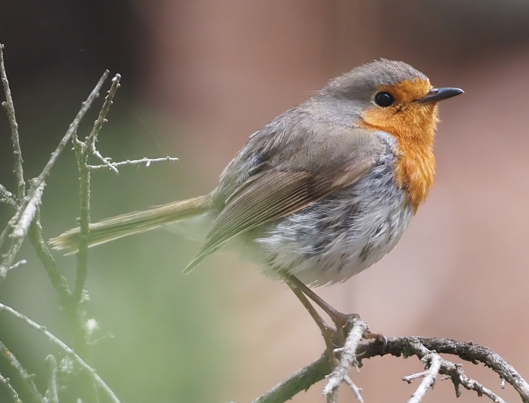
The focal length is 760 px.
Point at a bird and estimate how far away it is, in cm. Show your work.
Position in the image: (316, 182)
Edge pixels: (59, 249), (462, 90)
Size in the image = sqrt((462 - 59)^2 + (249 - 90)^2) = 433 px
Real size ≈ 13.8 cm
Distance = focal length * real size / size in the image = 760 * 13.8 / 433 = 24.2 cm
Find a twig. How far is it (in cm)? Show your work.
Position in the image: (84, 190)
Edge pixels: (73, 302), (116, 74)
Size in the image = sqrt((116 - 73)^2 + (302 - 74)^2) = 232 px
Real size ≈ 5.7 cm
Distance = focal length * real size / size in the image = 760 * 5.7 / 232 = 18.7 cm
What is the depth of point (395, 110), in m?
0.247
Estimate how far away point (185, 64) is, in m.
0.304
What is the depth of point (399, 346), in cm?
21.4
